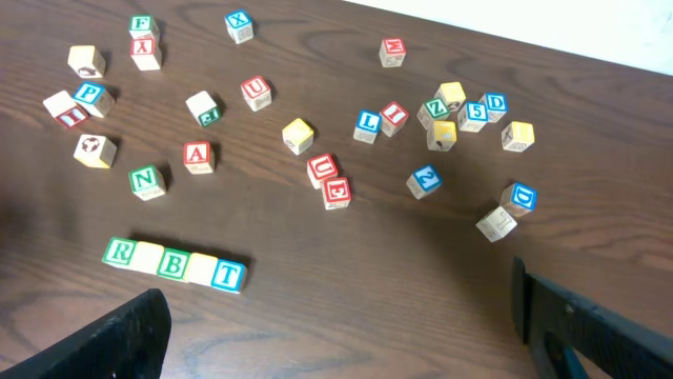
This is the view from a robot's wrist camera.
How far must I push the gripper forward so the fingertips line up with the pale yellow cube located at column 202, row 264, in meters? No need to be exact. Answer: Approximately 0.23 m.
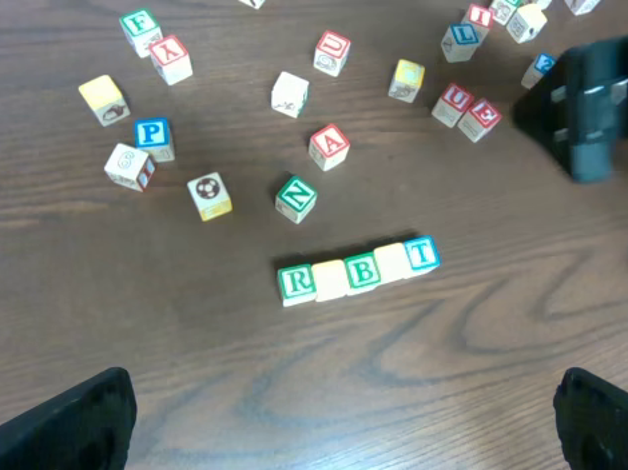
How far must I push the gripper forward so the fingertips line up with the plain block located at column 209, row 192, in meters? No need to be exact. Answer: Approximately 0.31 m.
